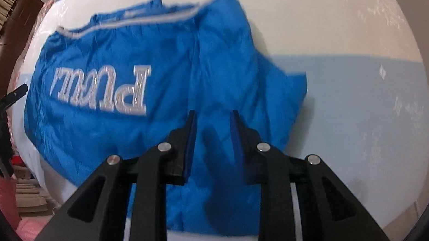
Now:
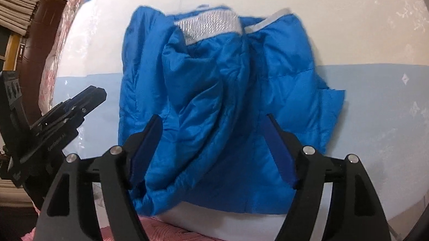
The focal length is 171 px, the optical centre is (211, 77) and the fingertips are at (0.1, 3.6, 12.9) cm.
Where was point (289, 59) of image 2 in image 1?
[225, 37]
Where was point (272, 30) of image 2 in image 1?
[208, 11]
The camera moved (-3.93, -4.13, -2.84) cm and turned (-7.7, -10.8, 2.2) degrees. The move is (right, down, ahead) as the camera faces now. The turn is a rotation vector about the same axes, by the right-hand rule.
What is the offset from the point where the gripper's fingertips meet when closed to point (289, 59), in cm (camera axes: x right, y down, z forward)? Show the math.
Same point in image 1: (225, 37)
Lens distortion: small
Without the rotation = (225, 37) rotated by (7.7, 10.8, -2.2) degrees = (258, 9)
Shift in y = 9 - 59 = -50 px
Pixels from centre = 9 - 77 = -68 px
Depth = (focal length · move down - pixels from centre · move ahead) / shift = (171 · (-4.13) - (-68) · (-2.84)) / (-50) = (-706.23 - 193.12) / (-50) = -899.35 / (-50) = 18.0 cm
Right of the camera ≈ 8.9 cm
Down from the camera ≈ -2.1 cm
Offset = (right, down, depth) - fingertips = (8.9, -2.1, 18.0) - (0.1, 3.6, 12.9) = (8.8, -5.7, 5.1) cm
Between the fingers? no
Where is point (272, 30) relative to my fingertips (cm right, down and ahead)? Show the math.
Same point in image 1: (208, 11)
Lens distortion: small
Without the rotation = (208, 11) rotated by (7.7, 10.8, -2.2) degrees = (238, -19)
Shift in y = -19 - 30 = -49 px
Pixels from centre = -19 - 77 = -96 px
Depth = (focal length · move down - pixels from centre · move ahead) / shift = (171 · (-4.13) - (-96) · (-2.84)) / (-49) = (-706.23 - 272.64) / (-49) = -978.87 / (-49) = 20.0 cm
Right of the camera ≈ 7.7 cm
Down from the camera ≈ -5.9 cm
Offset = (right, down, depth) - fingertips = (7.7, -5.9, 20.0) - (0.1, 3.6, 12.9) = (7.6, -9.5, 7.1) cm
Between the fingers? no
